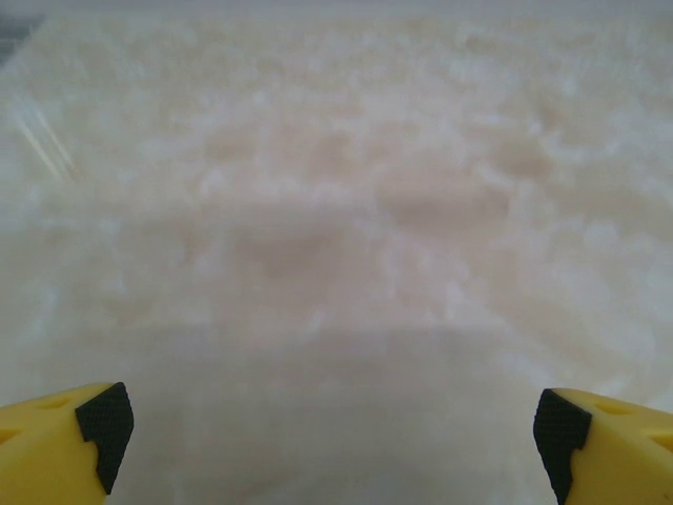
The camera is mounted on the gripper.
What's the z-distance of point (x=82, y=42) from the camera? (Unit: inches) 13.0
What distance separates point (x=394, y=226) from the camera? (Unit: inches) 8.2
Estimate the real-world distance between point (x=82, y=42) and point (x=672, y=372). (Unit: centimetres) 43.5
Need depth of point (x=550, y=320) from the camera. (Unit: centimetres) 17.6
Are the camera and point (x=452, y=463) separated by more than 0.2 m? No
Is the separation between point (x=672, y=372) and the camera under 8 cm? No
